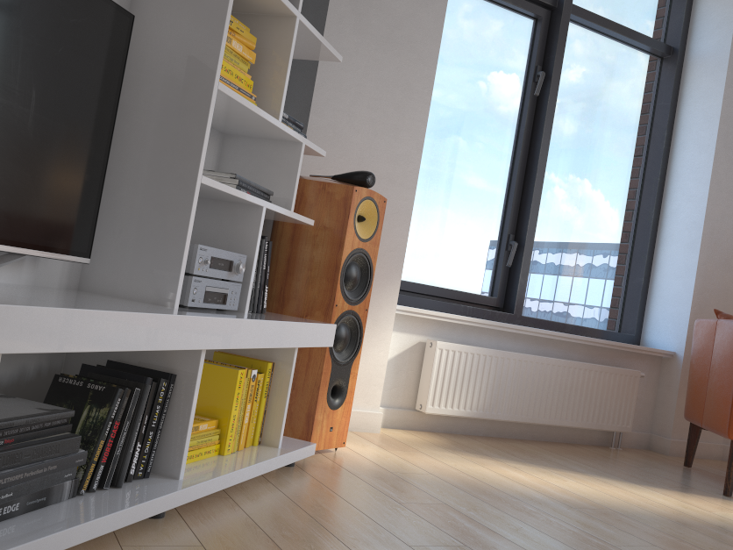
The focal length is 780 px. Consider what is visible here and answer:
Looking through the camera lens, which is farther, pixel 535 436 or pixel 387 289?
pixel 535 436

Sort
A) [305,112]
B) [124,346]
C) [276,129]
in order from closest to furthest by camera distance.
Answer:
[124,346] → [276,129] → [305,112]

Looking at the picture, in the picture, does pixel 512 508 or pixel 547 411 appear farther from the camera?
pixel 547 411

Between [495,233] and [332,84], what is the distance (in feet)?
4.82

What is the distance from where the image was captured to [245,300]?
2.39 metres

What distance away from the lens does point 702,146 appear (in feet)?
15.2

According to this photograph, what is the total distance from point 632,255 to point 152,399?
3.76 metres

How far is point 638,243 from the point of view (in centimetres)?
489

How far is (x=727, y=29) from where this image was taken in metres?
4.61

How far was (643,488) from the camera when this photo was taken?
3.34 meters

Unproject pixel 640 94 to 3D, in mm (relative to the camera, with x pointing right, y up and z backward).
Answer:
(1736, 1144, -4888)

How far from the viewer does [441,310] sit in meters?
4.15

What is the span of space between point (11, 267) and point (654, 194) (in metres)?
4.01

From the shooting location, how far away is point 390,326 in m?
3.63

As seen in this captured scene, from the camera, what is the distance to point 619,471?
12.0 ft

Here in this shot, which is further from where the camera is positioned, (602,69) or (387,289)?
(602,69)

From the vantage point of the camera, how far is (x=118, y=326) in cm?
154

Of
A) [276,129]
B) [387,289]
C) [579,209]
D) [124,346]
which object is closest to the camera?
[124,346]

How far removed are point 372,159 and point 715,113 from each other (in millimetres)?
2347

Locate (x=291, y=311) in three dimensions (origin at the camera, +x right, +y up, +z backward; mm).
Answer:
(-279, -137, -2907)

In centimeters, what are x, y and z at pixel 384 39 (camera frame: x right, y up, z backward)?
(8, 108, -354)

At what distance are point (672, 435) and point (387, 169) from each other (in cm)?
239

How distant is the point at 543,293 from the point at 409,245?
0.97 meters
